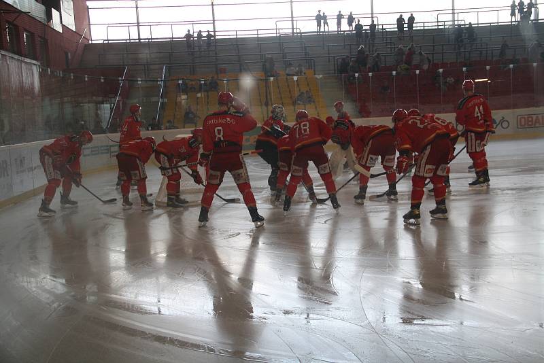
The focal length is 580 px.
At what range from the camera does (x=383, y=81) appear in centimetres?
1836

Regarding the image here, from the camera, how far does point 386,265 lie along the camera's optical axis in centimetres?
474

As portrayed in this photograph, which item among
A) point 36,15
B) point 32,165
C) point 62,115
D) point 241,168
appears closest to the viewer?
point 241,168

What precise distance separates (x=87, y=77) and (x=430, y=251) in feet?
40.2

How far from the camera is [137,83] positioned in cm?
1688

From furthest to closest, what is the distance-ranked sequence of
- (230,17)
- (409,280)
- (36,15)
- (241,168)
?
(230,17)
(36,15)
(241,168)
(409,280)

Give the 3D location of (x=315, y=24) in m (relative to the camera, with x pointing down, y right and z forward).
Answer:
(-7.22, 2.02, 26.56)

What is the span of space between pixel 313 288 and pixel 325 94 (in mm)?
14147

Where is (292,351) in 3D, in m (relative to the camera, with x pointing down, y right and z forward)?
(0.93, 0.11, 3.16)

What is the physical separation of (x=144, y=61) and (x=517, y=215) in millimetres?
18919

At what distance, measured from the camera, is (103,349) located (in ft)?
10.7

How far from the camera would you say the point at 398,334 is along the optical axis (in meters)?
3.28

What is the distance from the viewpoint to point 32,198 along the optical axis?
1024cm

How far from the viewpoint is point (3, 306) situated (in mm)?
4160

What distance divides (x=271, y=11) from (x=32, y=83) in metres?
17.3

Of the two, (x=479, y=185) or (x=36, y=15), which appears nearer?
(x=479, y=185)

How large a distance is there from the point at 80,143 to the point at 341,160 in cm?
465

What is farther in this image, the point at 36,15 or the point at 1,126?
the point at 36,15

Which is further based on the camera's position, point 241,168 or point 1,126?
point 1,126

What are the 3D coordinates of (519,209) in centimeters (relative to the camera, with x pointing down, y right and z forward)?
(33, 296, 688)

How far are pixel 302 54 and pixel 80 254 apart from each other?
63.9 feet

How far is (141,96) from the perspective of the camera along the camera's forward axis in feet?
55.4

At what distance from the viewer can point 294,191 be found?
7.44 metres
